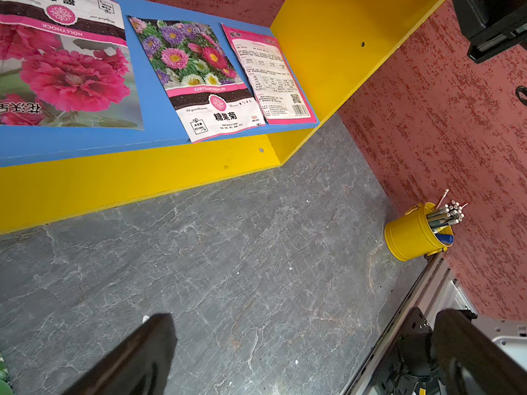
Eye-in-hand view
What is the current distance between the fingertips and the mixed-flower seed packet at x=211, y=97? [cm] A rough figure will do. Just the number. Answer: 31
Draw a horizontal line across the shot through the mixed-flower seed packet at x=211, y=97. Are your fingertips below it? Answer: yes
